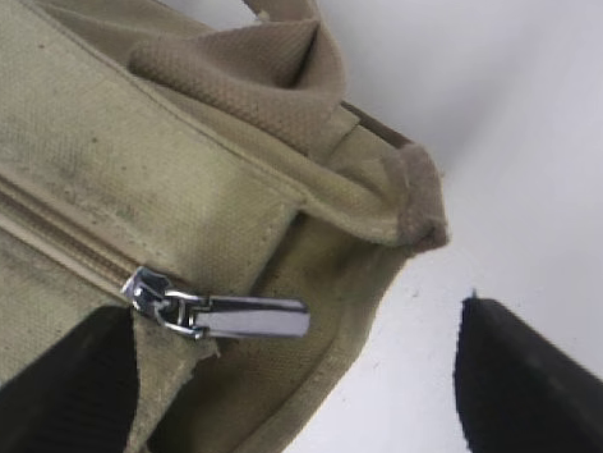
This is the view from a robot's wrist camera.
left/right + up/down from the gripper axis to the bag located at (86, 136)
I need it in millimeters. 49 left, 30 up
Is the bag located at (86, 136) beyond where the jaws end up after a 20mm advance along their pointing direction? yes
